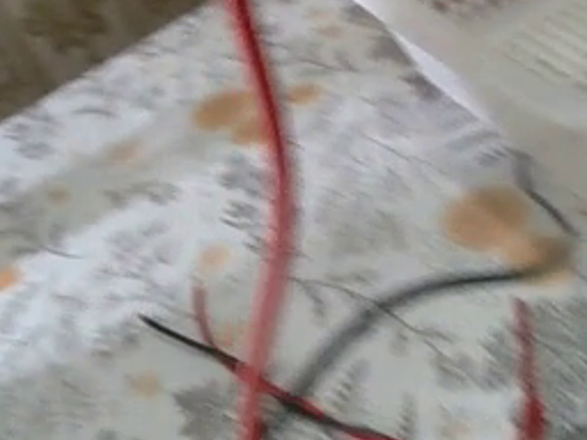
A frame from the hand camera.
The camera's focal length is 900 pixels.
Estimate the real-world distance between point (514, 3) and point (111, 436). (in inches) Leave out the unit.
12.8
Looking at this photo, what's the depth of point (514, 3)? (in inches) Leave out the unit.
20.2
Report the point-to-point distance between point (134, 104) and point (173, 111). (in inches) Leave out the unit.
1.6
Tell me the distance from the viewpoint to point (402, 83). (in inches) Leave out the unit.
20.5
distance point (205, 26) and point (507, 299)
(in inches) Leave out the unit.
14.7
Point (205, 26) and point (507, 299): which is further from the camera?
point (205, 26)
